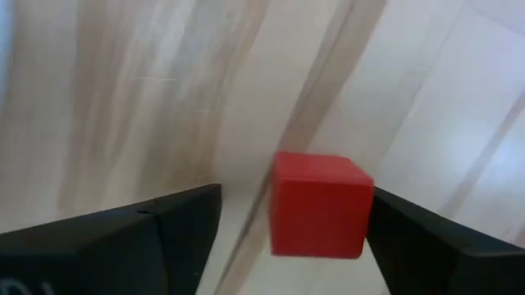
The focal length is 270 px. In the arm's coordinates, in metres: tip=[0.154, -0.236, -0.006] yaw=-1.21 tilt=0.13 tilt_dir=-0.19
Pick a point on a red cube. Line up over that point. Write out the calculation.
Red cube: at (320, 215)
Where the gripper would land: (289, 196)
Error right in the image ≈ 0.007 m
Error up in the image ≈ 0.001 m
Image right, in the arm's axes = (cos(yaw), sin(yaw)) = (cos(-1.21), sin(-1.21)) = (0.353, -0.936)
Image up, in the arm's axes = (-sin(yaw), cos(yaw)) = (0.936, 0.353)
Move = error right × image right + error up × image up = 0.007 × (0.353, -0.936) + 0.001 × (0.936, 0.353) = (0.003, -0.006) m
Target = tip + move = (0.154, -0.236) + (0.003, -0.006) = (0.157, -0.242) m
Length of the move = √(0.003² + (-0.006)²) = 0.007 m
Lined up before moving (within 0.02 m)? 0.007 < 0.02, so yes
